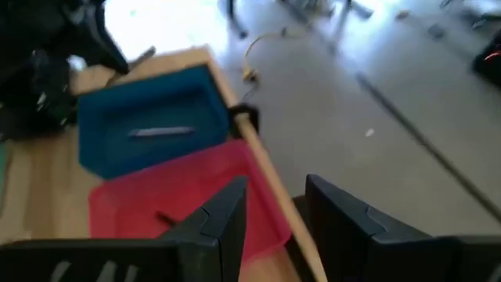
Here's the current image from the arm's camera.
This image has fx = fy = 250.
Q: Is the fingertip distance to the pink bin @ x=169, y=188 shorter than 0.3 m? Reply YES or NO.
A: NO
